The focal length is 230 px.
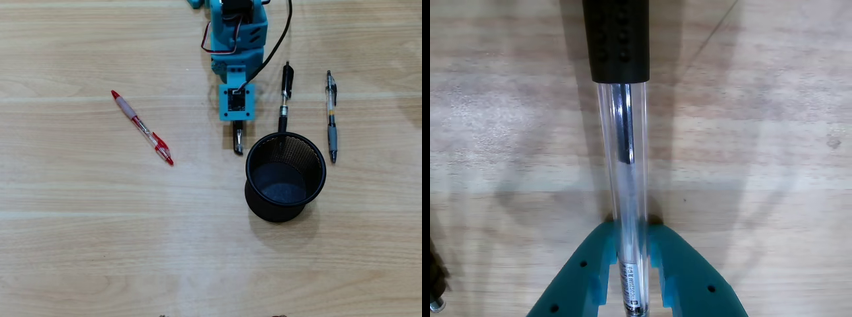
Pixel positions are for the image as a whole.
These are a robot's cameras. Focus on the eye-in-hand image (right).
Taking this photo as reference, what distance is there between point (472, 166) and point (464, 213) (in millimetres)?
32

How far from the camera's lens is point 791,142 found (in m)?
0.109

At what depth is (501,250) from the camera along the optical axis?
0.470 ft

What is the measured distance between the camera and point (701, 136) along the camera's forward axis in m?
0.105

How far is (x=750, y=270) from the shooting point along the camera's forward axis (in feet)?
0.511

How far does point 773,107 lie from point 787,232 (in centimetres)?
8.2

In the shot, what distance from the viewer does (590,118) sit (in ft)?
0.342

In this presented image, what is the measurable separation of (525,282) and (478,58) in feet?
0.465

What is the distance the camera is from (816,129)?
4.20 inches

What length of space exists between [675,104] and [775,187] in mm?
74

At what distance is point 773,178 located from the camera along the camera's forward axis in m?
0.119

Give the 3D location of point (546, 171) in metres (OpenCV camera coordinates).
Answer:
(-0.039, -0.001, 0.117)

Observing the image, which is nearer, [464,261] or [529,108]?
[529,108]

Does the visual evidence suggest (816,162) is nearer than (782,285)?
Yes

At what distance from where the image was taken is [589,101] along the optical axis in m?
0.101

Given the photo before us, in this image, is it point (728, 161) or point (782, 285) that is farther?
point (782, 285)

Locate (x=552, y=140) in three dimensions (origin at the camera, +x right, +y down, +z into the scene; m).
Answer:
(-0.033, -0.016, 0.109)

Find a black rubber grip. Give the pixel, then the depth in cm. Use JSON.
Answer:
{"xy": [619, 46], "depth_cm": 7.9}
